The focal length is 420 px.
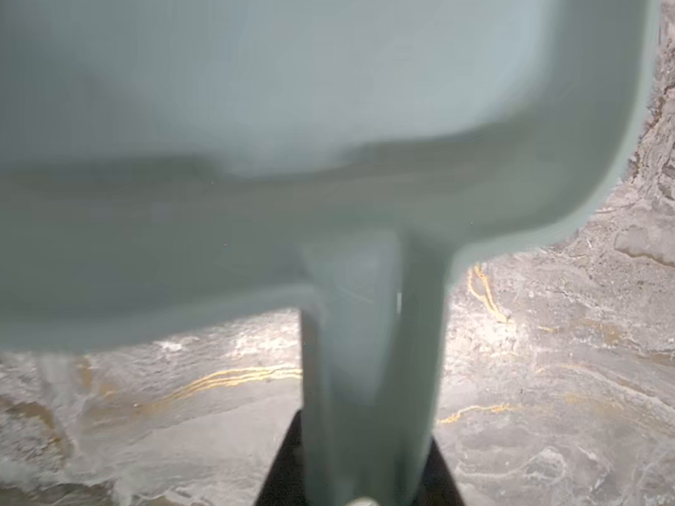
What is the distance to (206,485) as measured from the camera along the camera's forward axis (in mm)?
235

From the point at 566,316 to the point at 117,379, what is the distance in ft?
0.780

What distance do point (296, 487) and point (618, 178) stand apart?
233 millimetres

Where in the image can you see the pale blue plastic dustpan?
[227,35]

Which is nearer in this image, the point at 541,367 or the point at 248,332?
the point at 248,332

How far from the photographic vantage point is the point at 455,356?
9.33 inches

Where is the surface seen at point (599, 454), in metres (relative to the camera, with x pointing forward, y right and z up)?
(0.262, 0.159, -0.111)

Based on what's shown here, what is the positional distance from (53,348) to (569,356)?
0.267 meters

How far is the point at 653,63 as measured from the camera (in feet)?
0.704

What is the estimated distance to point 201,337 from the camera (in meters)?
0.219

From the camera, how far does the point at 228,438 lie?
23.1 centimetres

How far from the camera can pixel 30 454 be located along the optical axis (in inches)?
8.72

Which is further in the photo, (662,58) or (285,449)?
(662,58)

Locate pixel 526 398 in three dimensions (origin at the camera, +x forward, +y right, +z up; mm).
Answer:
(248, 109, -76)

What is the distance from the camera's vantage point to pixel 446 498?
7.7 centimetres

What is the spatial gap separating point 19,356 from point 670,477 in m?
0.369

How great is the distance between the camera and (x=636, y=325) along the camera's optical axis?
0.247 metres

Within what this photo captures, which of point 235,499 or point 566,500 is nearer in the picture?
point 235,499
